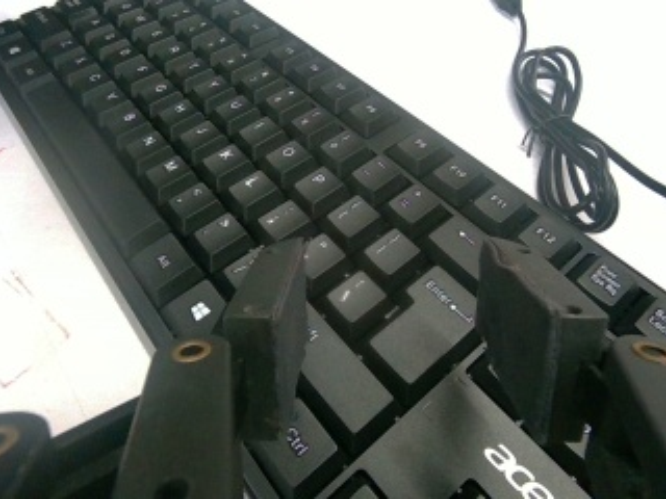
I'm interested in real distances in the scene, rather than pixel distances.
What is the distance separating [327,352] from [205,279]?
48 millimetres

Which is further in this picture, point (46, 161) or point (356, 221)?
point (46, 161)

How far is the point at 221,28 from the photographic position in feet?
0.772

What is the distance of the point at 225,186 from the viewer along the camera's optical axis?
0.167m

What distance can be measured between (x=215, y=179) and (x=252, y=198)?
19 millimetres

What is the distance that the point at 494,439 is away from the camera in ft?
0.371

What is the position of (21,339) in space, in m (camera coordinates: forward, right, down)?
(0.155, -0.104, 0.030)

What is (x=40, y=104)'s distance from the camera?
0.663 ft

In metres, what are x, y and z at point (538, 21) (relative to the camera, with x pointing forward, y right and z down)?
(0.262, 0.122, -0.135)

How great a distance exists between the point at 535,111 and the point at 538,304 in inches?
6.38

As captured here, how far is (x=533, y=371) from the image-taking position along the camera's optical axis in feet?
0.241

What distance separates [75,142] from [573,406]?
7.72 inches

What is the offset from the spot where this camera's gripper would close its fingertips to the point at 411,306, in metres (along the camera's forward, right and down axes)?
(0.020, 0.009, 0.010)

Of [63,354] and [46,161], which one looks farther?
[46,161]

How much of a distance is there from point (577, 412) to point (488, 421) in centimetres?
4.9

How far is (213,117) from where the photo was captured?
0.191 m

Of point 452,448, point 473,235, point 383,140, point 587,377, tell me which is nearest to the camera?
point 587,377

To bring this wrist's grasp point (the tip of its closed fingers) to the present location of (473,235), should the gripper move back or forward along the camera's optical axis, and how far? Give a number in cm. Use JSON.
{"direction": "forward", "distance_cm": 3.2}

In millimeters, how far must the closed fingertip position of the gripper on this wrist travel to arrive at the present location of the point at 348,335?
28

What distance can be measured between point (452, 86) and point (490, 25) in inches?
2.61

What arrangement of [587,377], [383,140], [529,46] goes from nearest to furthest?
[587,377]
[383,140]
[529,46]

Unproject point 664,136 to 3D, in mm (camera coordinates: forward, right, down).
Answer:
(200, 153, -52)

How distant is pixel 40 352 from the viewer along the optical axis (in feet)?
0.499

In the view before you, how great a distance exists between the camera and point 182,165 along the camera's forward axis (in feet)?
0.564

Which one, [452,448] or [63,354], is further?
[63,354]

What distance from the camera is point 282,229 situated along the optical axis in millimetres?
150

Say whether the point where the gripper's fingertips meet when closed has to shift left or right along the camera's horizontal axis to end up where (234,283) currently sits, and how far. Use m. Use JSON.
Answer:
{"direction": "left", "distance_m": 0.044}
